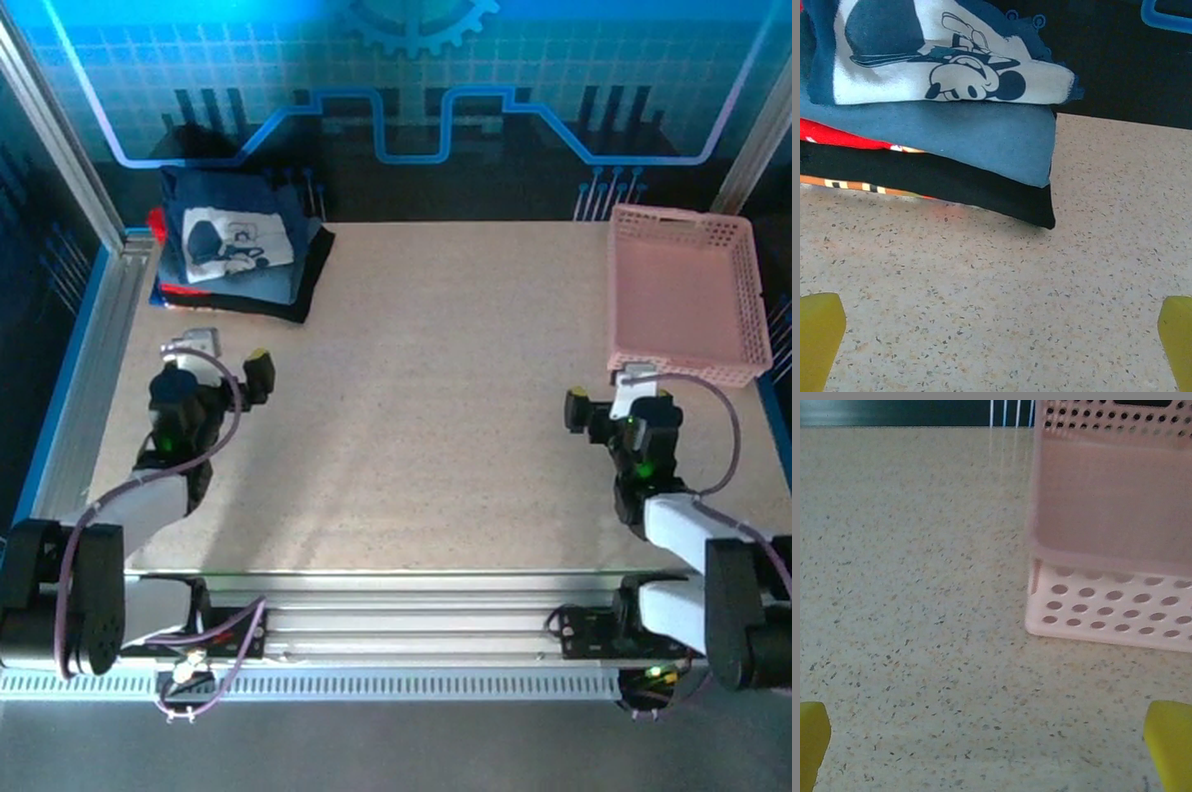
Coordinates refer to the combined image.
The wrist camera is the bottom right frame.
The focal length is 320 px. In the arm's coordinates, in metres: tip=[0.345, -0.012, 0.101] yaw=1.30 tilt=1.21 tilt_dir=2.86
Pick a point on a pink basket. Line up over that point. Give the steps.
Pink basket: at (1135, 612)
Spot straight below the gripper: (981, 790)
Error right in the image ≈ 0.088 m
Error up in the image ≈ 0.082 m
Image right, in the arm's axes = (cos(yaw), sin(yaw)) = (cos(1.30), sin(1.30)) = (0.267, 0.964)
Image up, in the arm's axes = (-sin(yaw), cos(yaw)) = (-0.964, 0.267)
Move = error right × image right + error up × image up = 0.088 × (0.267, 0.964) + 0.082 × (-0.964, 0.267) = (-0.056, 0.107) m
Target = tip + move = (0.345, -0.012) + (-0.056, 0.107) = (0.289, 0.095) m
Length of the move = √((-0.056)² + 0.107²) = 0.121 m
Lined up before moving (within 0.02 m)? 0.121 ≥ 0.02, so no
